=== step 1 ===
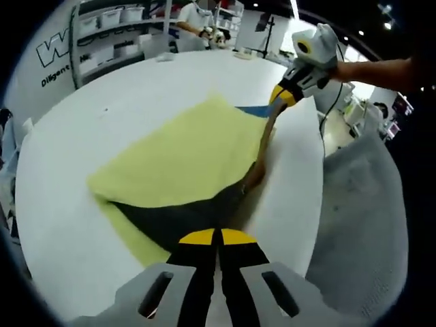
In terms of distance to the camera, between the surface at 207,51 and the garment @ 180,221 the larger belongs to the surface at 207,51.
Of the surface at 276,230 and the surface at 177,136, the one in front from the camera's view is the surface at 276,230.
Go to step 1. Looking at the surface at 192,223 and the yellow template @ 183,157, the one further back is the yellow template @ 183,157.
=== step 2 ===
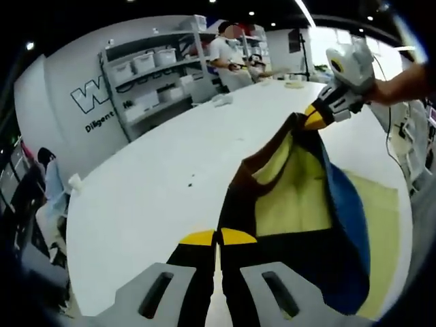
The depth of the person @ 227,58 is 126.0 centimetres.
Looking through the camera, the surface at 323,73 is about 221.7 centimetres away.
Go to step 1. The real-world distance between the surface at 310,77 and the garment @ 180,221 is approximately 29.5 centimetres.
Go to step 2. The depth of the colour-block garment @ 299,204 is 20.4 centimetres.
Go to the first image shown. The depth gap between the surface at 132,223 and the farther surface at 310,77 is 3.8 centimetres.
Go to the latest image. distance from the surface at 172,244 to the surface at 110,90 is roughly 238.6 centimetres
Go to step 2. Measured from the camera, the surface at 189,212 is 27.6 centimetres away.
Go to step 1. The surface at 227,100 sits 41.0 centimetres from the camera.
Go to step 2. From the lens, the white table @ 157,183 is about 37.0 centimetres away.
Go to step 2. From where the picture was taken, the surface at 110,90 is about 150.2 centimetres away.
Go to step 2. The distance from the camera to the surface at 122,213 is 30.0 centimetres.
